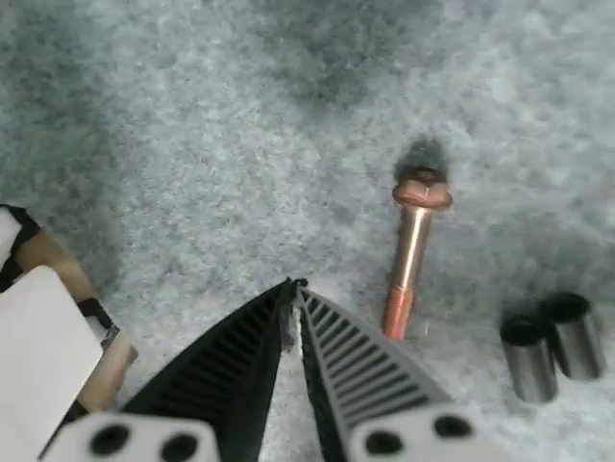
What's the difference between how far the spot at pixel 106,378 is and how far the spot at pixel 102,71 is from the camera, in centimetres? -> 5.6
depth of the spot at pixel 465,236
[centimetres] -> 17.2
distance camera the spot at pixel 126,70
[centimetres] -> 14.5
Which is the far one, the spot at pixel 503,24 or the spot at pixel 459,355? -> spot at pixel 459,355
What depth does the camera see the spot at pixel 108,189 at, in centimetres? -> 16.1
